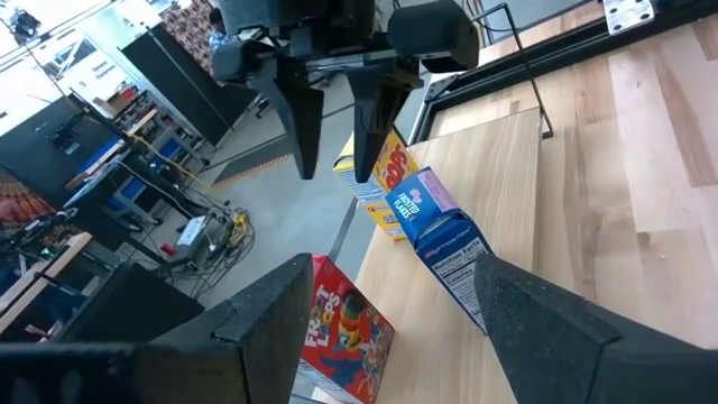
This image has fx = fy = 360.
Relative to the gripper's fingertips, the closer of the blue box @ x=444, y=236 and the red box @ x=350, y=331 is the blue box.
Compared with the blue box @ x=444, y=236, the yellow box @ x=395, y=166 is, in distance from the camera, farther.
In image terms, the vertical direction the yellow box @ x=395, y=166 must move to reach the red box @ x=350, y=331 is down.
